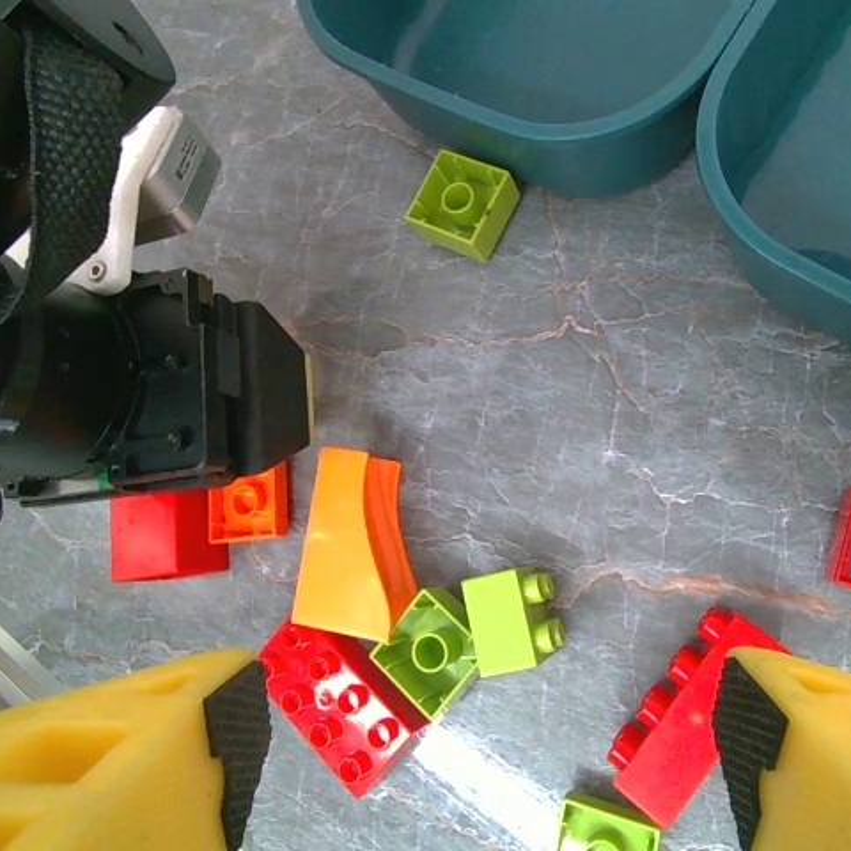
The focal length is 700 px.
If the larger orange lego located at <357, 585> is handed over to where the green square brick located at <518, 637> sits, which way does it travel in the image, left or right?
A. left B. right
Answer:
B.
If a robot used the green square brick located at <518, 637>'s position as its estimate of where the larger orange lego located at <357, 585> is, which way would that estimate be off in the image, right or left?
A. right B. left
Answer:
A.
Rotating the picture 90 degrees counterclockwise, which would sit farther left, the larger orange lego located at <357, 585> or the green lego located at <467, 199>?
A. the green lego B. the larger orange lego
Answer:
A.
In the picture, is moving to the dark teal plastic tub located at <569, 93> from the centre a move towards or away from the right edge?
A. away from B. towards
Answer:
B.
